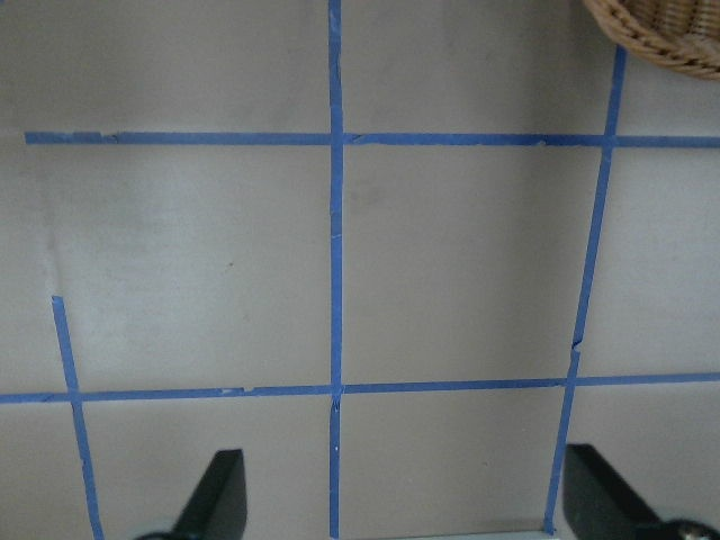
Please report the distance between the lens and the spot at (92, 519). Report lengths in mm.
Around 538 mm
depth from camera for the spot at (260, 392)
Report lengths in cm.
Around 50.5 cm
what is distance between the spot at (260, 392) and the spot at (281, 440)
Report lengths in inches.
Around 2.3 in
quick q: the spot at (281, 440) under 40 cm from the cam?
No
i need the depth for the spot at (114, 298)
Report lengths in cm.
Around 46.4 cm
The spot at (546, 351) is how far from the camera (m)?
Around 0.516 m
